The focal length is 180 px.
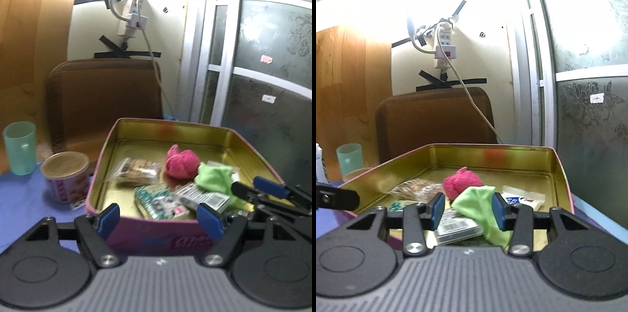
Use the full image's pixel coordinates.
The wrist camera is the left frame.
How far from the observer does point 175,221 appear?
170mm

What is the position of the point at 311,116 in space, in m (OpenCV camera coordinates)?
(0.408, -0.113, 0.332)

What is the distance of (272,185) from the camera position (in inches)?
8.22

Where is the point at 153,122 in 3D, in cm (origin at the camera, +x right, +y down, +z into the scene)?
(-0.6, -8.4, 44.5)

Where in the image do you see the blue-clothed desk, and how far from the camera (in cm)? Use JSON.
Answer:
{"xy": [24, 199], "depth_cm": 25.4}

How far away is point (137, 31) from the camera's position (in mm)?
457

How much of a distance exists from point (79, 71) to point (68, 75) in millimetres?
31

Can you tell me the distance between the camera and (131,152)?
0.42 m

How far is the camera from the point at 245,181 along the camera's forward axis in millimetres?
363

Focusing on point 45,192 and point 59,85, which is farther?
point 59,85

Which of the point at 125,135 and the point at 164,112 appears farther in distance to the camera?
the point at 164,112

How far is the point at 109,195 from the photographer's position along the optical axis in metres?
0.28

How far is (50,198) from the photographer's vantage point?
10.51 inches

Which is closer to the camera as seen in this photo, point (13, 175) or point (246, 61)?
point (13, 175)

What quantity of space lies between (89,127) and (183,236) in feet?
1.28

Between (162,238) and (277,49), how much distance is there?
0.54 m

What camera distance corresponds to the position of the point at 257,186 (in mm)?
231

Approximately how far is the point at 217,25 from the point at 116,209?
0.68 m
